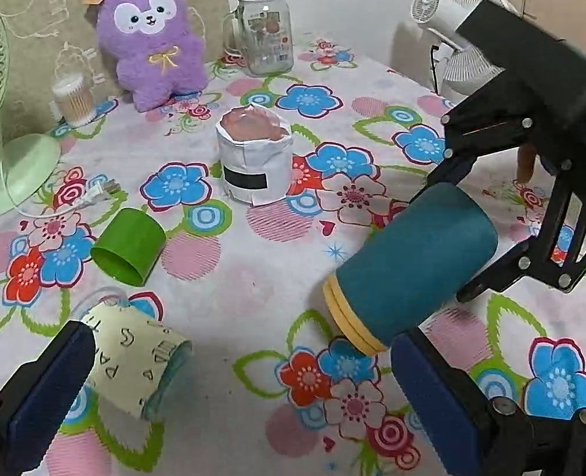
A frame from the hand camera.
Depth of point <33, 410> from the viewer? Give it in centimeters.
around 6.1 cm
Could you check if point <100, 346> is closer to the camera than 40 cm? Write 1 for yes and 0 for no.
1
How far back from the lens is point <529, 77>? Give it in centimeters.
around 12.0 cm
